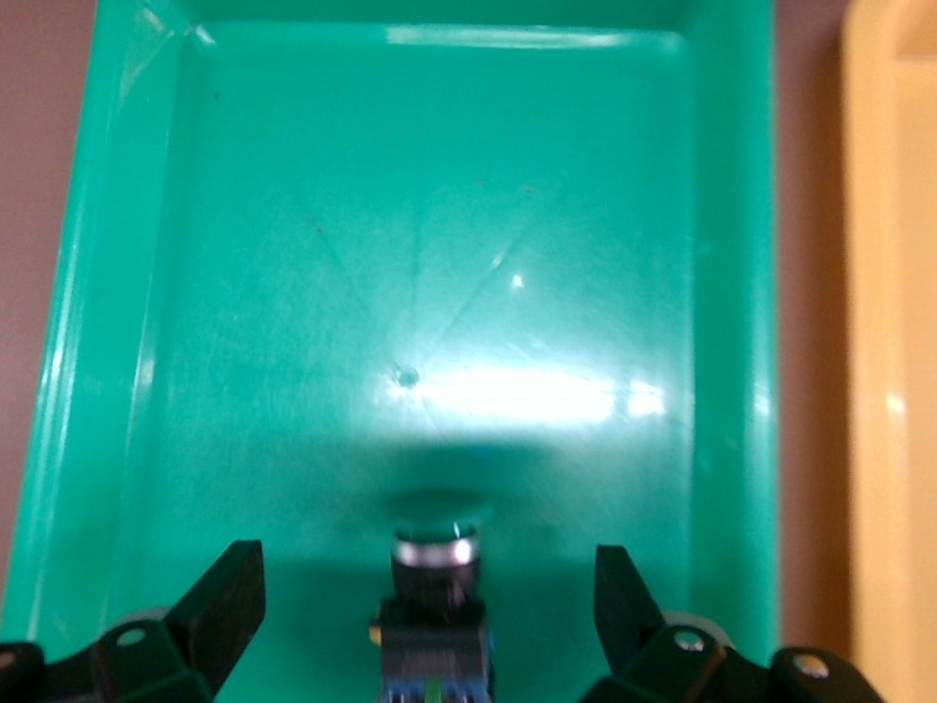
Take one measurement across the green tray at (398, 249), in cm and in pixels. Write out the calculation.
Real size ≈ 24.9 cm
Edge pixels: (46, 351), (775, 351)
Apparent size = 775 − 46 = 729 px
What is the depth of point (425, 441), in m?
0.212
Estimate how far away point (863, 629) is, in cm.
17.3
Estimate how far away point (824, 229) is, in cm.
21.6
